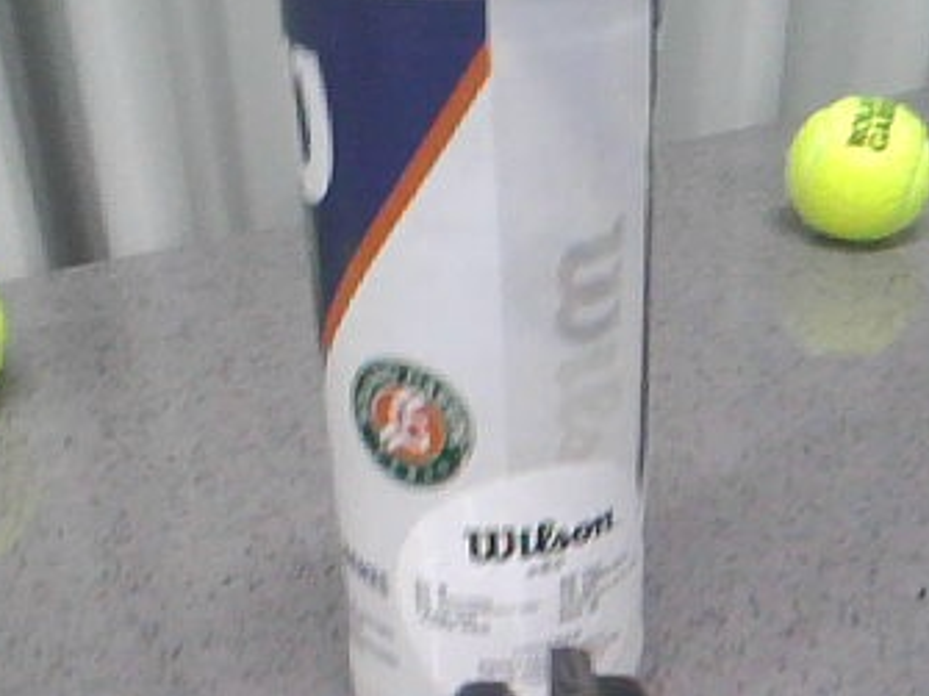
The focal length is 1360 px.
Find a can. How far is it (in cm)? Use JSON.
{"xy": [475, 314], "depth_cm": 26.4}
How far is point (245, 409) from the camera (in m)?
0.521
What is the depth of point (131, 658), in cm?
39.6
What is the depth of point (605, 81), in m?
0.250
